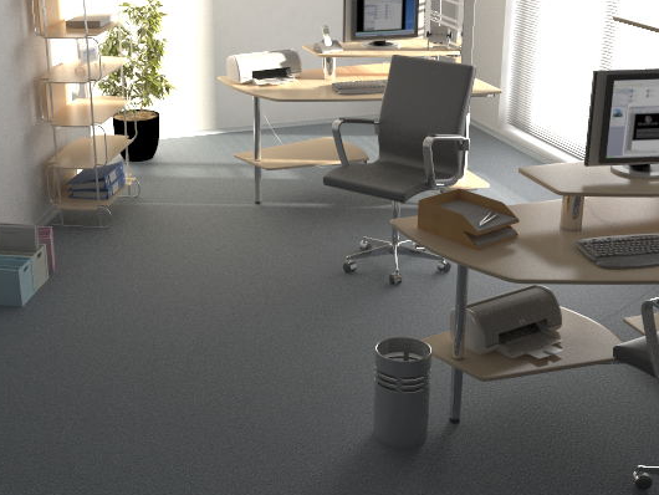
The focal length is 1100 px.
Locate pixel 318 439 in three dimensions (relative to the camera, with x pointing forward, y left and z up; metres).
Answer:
(4.24, 0.04, -0.74)

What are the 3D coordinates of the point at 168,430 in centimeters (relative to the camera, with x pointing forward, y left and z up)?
(428, 63, -72)

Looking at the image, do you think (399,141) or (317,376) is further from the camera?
(399,141)

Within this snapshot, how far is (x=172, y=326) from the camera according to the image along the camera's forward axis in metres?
5.17

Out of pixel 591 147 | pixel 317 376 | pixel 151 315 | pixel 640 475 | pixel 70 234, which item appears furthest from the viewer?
pixel 70 234

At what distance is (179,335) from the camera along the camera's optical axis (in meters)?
5.08

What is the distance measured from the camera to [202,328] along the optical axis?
16.9ft

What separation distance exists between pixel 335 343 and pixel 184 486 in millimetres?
1296

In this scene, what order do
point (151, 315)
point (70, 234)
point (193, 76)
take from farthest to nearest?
point (193, 76)
point (70, 234)
point (151, 315)

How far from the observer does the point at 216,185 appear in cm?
717

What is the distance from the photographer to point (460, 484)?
3979 mm

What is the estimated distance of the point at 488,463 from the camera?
13.5 ft

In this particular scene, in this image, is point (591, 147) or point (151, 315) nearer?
point (591, 147)

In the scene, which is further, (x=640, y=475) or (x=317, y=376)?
(x=317, y=376)

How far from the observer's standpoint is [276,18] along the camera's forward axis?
8.25 metres

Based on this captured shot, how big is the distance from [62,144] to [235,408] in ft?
9.59

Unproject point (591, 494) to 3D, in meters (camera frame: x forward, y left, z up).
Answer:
(3.94, -0.91, -0.86)

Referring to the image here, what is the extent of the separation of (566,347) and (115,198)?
3135 mm

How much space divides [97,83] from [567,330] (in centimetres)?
459

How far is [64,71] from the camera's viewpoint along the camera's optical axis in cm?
632

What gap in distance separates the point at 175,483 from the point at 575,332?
67.4 inches

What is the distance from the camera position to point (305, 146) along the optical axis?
23.1 ft

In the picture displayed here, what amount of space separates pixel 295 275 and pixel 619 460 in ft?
7.02
